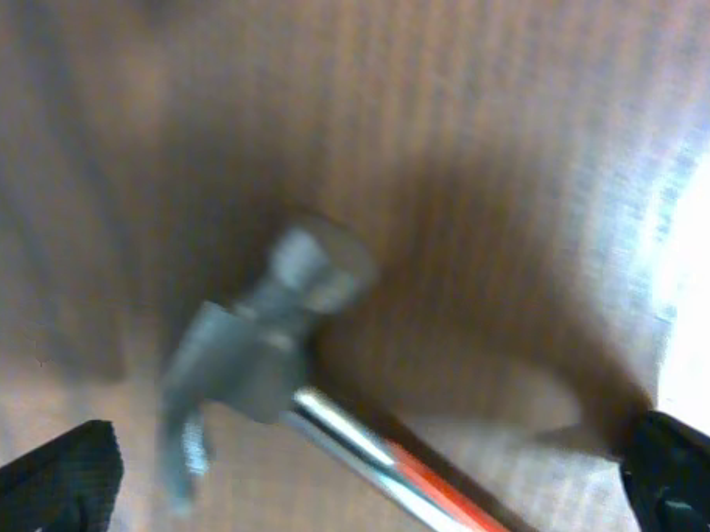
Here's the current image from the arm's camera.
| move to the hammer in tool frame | 2.1 cm left / 1.7 cm up / 0.9 cm forward |
